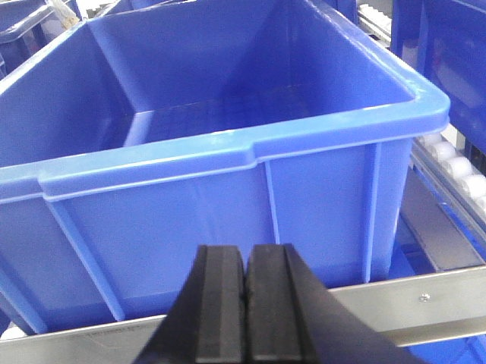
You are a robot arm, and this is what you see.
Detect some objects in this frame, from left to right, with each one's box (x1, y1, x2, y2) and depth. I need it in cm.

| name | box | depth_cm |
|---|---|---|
| blue plastic bin | [0, 0, 449, 332] | 58.2 |
| blue plastic bin | [390, 0, 422, 67] | 56.0 |
| blue plastic bin | [418, 0, 486, 152] | 46.3 |

